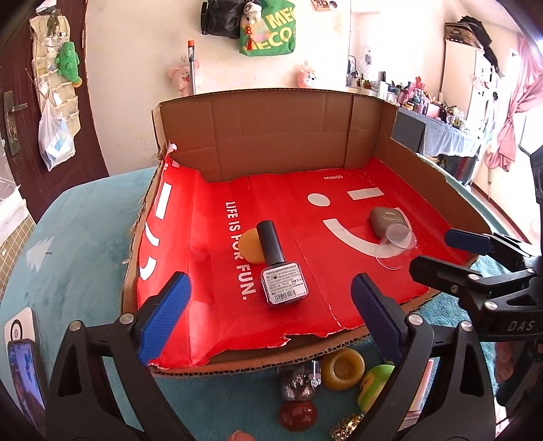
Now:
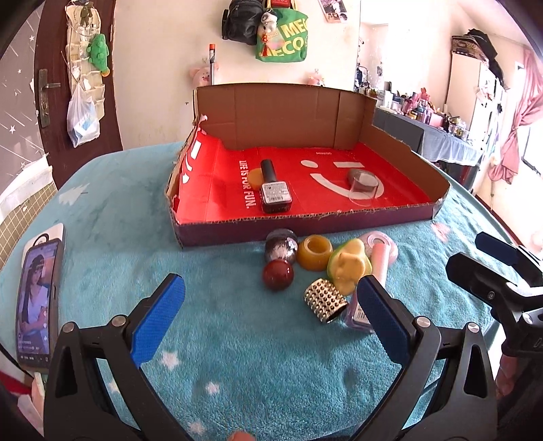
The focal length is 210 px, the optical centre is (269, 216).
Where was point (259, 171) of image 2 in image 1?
[255, 236]
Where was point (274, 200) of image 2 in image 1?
[283, 299]
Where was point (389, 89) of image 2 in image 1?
[383, 79]
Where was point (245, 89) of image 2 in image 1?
[226, 99]
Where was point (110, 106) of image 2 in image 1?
[86, 117]
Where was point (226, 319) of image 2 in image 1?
out of view
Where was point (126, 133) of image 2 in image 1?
[105, 144]
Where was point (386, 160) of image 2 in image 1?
[410, 186]
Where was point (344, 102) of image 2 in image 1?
[357, 110]
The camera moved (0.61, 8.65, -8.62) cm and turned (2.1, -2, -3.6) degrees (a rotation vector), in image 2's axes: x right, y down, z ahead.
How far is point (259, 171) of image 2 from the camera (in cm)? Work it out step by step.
In image 1: (255, 236)
Lens distortion: small
Without the rotation = (255, 236) rotated by (-2.1, 2, 3.6) degrees = (261, 243)
Disparity in y = 243 - 171 = 72 px
Pixels from centre = 243 - 216 = 27 px
Depth = (focal length × move down - pixels from centre × move ahead) / disparity = (210 × 8.65 - 27 × (-8.62)) / 72 = (1816.5 - (-232.74)) / 72 = 2049.24 / 72 = 28.5 cm
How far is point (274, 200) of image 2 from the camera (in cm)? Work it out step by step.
In image 1: (283, 299)
Lens distortion: small
Without the rotation = (283, 299) rotated by (-2.1, 2, 3.6) degrees = (285, 309)
Disparity in y = 309 - 200 = 109 px
Pixels from centre = 309 - 216 = 93 px
Depth = (focal length × move down - pixels from centre × move ahead) / disparity = (210 × 8.65 - 93 × (-8.62)) / 109 = (1816.5 - (-801.66)) / 109 = 2618.16 / 109 = 24.0 cm
